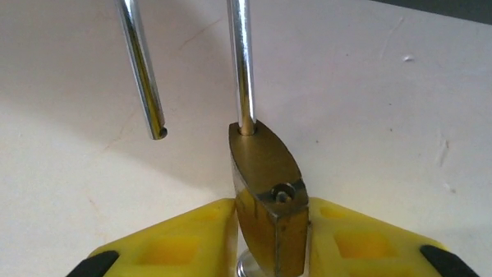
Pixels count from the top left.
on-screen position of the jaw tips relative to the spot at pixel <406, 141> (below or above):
Below
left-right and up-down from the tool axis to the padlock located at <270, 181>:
0.0 centimeters to the right, 2.2 centimeters up
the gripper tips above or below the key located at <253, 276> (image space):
Above
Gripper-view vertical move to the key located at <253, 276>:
Down
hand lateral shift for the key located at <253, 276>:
0.4 centimeters to the left
